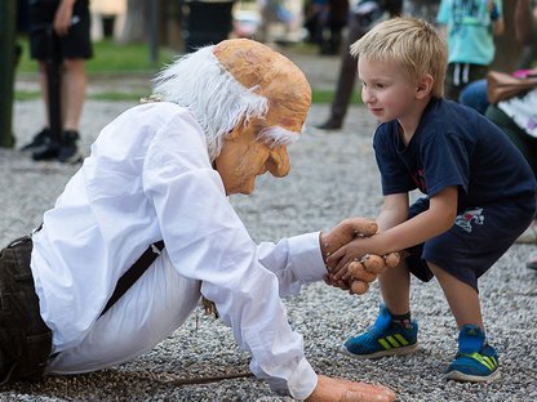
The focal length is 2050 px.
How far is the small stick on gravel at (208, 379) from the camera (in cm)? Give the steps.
Edge pixels: (165, 383), (252, 375)
Actual size ~ 23.0 cm
Size in the image = sqrt((252 - 165)**2 + (383 - 375)**2) = 87 px
Depth = focal length * actual size / size in the image = 2050 * 23.0 / 87 = 542.0 cm
